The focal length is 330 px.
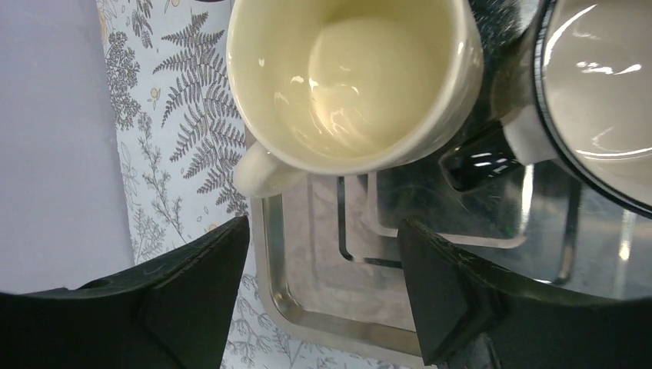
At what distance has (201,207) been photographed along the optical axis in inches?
10.77

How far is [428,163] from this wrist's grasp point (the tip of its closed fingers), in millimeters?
82

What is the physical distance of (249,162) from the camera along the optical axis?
15.6cm

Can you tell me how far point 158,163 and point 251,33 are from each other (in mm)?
190

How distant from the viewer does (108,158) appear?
0.302 meters

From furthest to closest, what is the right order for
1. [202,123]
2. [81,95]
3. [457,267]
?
[81,95]
[202,123]
[457,267]

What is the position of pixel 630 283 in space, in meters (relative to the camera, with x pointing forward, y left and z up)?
(0.165, -0.152, -0.048)

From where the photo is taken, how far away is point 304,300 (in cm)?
24.9

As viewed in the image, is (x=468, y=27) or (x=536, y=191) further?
(x=536, y=191)

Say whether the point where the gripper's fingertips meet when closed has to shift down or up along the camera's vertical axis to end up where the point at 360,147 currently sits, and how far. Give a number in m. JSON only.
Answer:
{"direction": "up", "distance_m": 0.044}

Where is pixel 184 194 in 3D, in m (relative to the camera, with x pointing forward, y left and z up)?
(0.279, 0.122, -0.005)

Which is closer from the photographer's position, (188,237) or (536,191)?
(536,191)

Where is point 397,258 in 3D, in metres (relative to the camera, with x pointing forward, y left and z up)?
(0.212, -0.045, -0.045)

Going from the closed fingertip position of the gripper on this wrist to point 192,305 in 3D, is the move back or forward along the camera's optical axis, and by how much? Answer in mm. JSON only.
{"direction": "back", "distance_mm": 59}

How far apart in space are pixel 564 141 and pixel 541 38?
27mm

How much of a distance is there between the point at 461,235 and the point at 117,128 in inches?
11.83

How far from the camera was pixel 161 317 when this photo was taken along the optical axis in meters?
0.073

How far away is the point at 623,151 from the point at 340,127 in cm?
14.3

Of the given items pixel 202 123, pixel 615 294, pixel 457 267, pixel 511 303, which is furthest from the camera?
pixel 202 123

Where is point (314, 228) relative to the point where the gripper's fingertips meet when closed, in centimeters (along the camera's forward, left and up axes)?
(8.4, 0.7, -1.0)

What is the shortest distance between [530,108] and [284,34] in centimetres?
11.8

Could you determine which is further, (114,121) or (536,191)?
(114,121)

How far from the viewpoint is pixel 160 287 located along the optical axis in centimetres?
7.4

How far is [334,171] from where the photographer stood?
124 millimetres

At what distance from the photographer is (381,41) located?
189 millimetres

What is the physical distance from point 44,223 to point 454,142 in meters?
0.309

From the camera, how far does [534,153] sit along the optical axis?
9.8 cm
